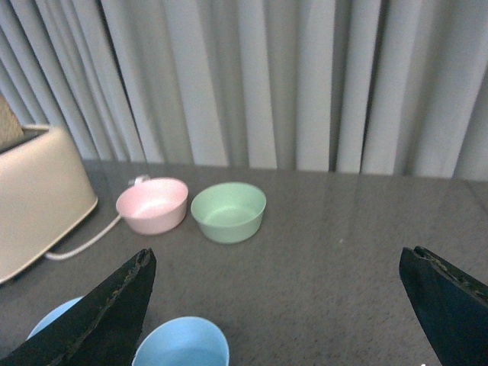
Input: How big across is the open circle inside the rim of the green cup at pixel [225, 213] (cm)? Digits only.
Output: 11.4
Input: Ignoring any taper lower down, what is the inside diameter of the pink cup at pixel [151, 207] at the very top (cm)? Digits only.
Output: 10.7
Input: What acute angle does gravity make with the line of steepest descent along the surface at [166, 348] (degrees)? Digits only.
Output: 10
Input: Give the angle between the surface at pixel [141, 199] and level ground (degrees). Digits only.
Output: 58
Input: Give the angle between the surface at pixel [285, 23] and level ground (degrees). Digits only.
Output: 83
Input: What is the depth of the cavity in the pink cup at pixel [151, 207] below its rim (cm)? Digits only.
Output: 3.9
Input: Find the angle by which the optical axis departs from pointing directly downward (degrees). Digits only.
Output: 59
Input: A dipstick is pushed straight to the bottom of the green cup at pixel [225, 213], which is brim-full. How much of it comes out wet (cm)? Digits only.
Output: 4.1
